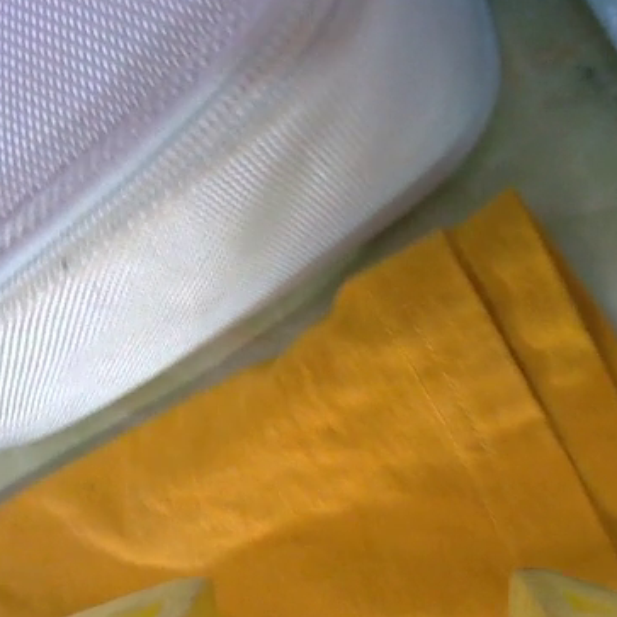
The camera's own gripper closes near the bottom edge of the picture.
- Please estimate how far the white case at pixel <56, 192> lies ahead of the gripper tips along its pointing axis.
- 2.9 centimeters
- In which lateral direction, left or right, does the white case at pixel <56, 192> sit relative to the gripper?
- left
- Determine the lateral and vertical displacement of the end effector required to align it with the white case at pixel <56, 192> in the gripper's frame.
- left by 4.5 centimeters; up by 5.2 centimeters
